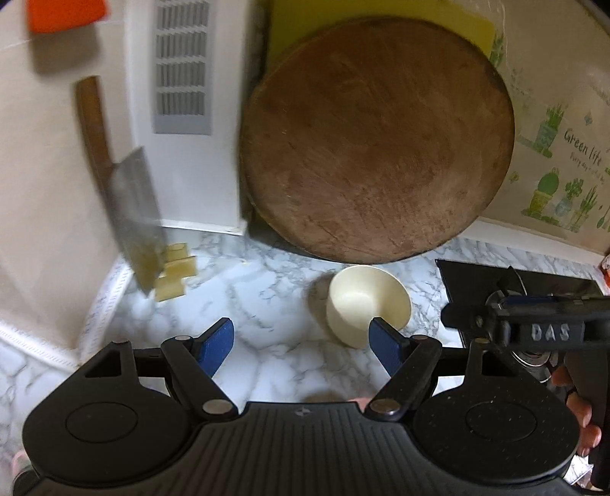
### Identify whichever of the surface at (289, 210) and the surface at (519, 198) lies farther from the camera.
The surface at (519, 198)

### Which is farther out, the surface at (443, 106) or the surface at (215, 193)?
The surface at (215, 193)

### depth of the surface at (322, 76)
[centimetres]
25.4 cm

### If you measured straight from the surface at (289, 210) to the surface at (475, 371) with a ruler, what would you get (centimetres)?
33.9 cm

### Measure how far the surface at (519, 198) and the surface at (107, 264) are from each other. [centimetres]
77.8 cm

